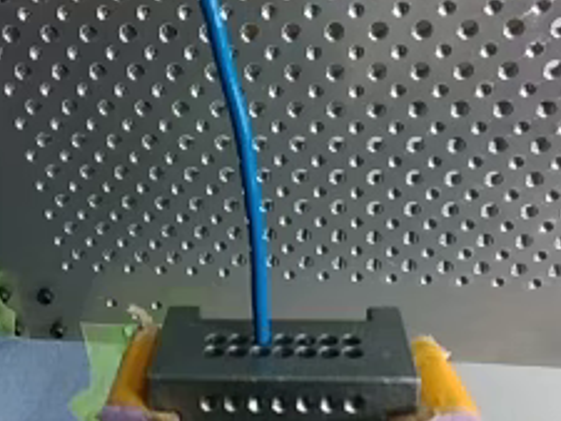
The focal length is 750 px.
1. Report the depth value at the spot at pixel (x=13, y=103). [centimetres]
Approximately 40.2 centimetres
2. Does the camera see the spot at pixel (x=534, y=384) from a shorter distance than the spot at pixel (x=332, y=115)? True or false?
False
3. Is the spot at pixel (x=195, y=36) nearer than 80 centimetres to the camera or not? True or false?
True
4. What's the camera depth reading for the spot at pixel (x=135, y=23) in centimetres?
Approximately 36.6 centimetres
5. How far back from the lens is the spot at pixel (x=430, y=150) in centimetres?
Approximately 38.6 centimetres
